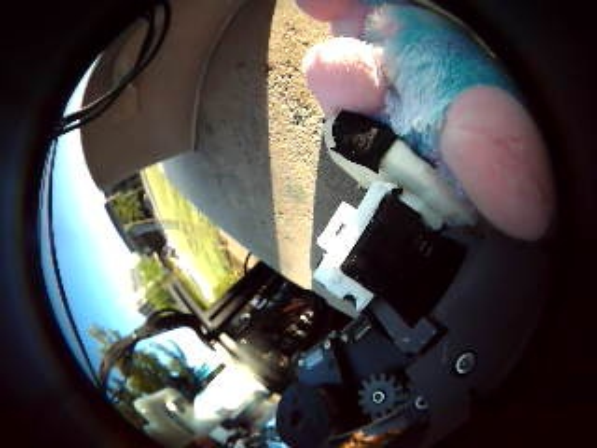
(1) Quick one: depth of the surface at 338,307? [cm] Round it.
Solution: 21 cm.
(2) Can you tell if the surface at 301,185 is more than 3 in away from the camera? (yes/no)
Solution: Yes.
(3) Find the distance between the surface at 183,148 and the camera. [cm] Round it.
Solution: 16 cm.
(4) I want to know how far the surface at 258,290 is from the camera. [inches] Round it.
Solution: 13 in.
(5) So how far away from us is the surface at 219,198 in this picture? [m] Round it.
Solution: 0.22 m.
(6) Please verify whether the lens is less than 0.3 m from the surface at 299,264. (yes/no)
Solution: Yes.
